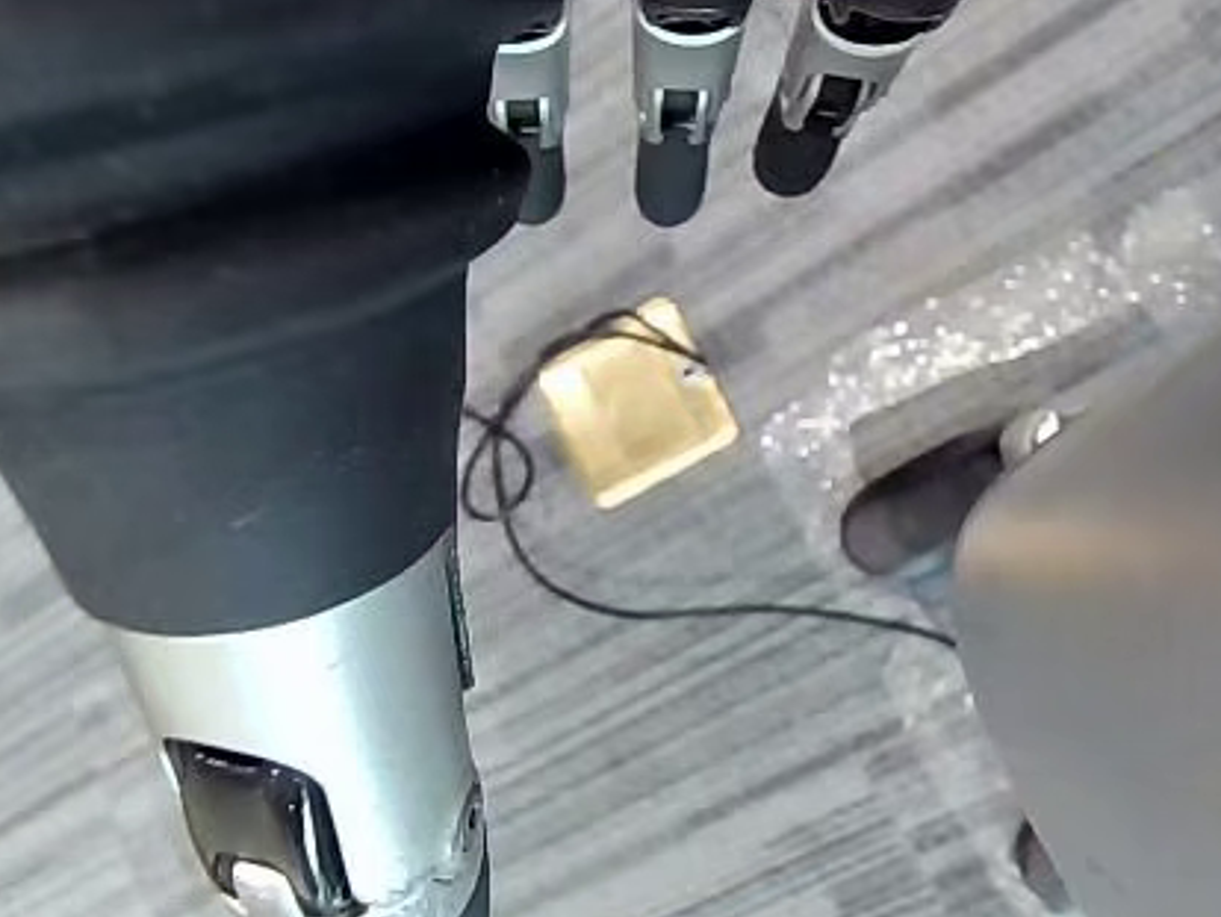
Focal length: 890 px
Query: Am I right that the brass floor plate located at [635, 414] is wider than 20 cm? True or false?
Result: false
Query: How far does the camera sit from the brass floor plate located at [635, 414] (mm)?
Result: 626 mm
